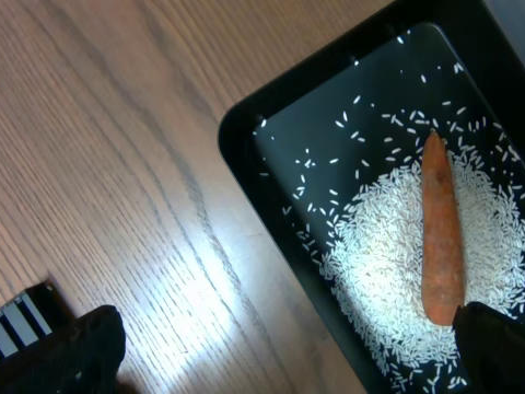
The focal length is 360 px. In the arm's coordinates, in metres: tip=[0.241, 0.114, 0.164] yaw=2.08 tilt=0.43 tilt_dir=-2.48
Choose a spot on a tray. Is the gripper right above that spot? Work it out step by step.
Tray: pixel (288, 125)
Where the gripper would land: (300, 236)
Offset right in the picture ≈ -0.011 m
Offset up in the picture ≈ 0.082 m
Picture right, in the arm's axes = (cos(yaw), sin(yaw)) = (cos(2.08), sin(2.08)) = (-0.487, 0.873)
Picture up, in the arm's axes = (-sin(yaw), cos(yaw)) = (-0.873, -0.487)
Move = offset right · picture right + offset up · picture up = -0.011 · (-0.487, 0.873) + 0.082 · (-0.873, -0.487) = (-0.066, -0.050) m
New position = tip + move = (0.241, 0.114) + (-0.066, -0.050) = (0.175, 0.064) m
Distance to move = √((-0.066)² + (-0.050)²) = 0.083 m
Lined up (within 0.02 m)? 0.083 ≥ 0.02, so no
